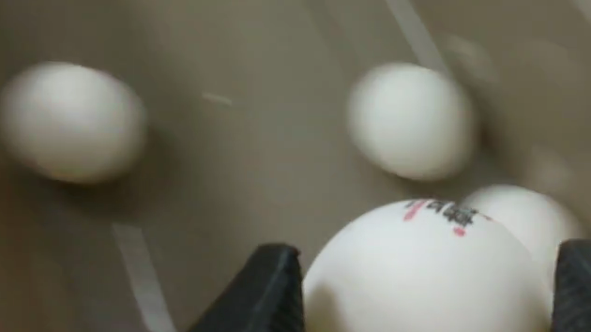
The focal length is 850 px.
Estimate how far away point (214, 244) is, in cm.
29.7
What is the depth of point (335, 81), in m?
0.33
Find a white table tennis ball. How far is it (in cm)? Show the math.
Location: (70, 113)
Edge pixels: (58, 179), (86, 68)
Span in pixels = √((86 - 58)² + (179 - 68)²) = 114 px
Actual span ≈ 3.9 cm
Depth = focal length · actual span / span in pixels = 850 · 3.9 / 114 = 29.1 cm
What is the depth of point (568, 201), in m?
0.29
